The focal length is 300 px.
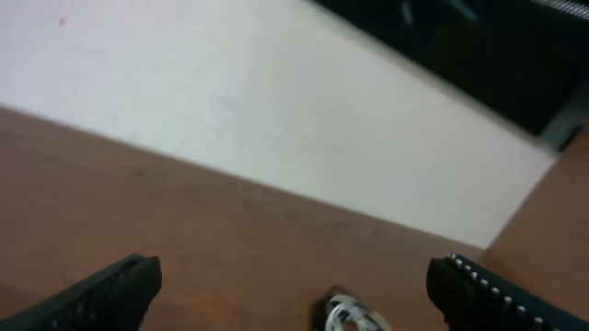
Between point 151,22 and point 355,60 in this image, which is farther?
point 355,60

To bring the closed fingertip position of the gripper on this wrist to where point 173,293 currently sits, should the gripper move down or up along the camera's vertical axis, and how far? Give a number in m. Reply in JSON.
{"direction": "down", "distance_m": 0.107}

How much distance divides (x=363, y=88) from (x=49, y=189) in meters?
0.560

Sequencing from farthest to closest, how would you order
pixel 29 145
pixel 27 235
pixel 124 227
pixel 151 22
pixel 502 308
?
pixel 151 22 > pixel 29 145 > pixel 124 227 > pixel 27 235 > pixel 502 308

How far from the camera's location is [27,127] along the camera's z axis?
0.463 m

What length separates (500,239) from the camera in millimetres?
973

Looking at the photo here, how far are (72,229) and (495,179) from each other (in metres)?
1.009

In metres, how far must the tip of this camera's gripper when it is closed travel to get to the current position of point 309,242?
0.461

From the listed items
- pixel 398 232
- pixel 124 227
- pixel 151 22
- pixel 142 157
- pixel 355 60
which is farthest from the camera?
pixel 398 232

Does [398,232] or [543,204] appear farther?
[543,204]

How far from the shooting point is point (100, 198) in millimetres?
402

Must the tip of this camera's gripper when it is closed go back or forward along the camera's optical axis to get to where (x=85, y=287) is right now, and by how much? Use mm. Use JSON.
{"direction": "back", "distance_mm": 28}

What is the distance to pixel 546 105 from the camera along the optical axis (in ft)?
2.703

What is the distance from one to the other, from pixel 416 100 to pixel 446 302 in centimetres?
67.3

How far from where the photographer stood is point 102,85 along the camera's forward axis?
0.504 metres

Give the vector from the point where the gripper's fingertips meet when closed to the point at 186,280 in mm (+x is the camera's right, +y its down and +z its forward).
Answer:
(-128, 101, 253)

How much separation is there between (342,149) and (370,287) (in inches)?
12.00

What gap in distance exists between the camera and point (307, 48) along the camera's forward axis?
57.0 centimetres

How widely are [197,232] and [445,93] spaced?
62.4 cm

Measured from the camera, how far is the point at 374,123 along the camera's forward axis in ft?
2.235

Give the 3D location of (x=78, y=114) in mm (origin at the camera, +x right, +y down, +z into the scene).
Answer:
(-378, -89, 513)

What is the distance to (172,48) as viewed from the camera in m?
0.508

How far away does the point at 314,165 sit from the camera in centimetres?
68.5

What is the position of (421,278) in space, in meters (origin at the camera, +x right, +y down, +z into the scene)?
(0.260, 0.234, 0.618)

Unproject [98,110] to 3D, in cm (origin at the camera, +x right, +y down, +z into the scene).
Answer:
(-34.6, -9.6, 51.8)

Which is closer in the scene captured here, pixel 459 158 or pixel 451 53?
pixel 451 53

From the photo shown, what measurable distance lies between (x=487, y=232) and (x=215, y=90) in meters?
0.961
